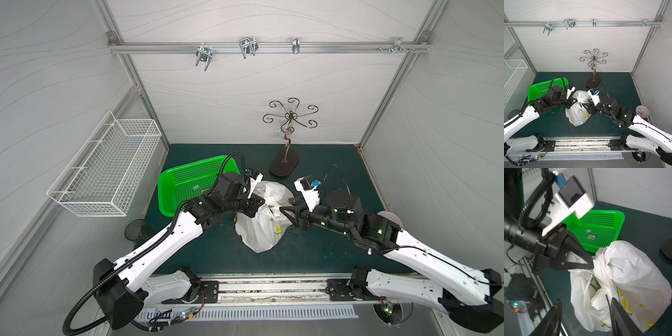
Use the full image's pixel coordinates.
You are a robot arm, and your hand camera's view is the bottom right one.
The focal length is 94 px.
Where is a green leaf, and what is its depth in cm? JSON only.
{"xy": [595, 282], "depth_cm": 19.7}
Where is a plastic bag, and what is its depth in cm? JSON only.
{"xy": [628, 272], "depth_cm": 17.6}
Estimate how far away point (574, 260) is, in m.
0.19
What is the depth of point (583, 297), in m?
0.18
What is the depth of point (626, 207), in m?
0.69
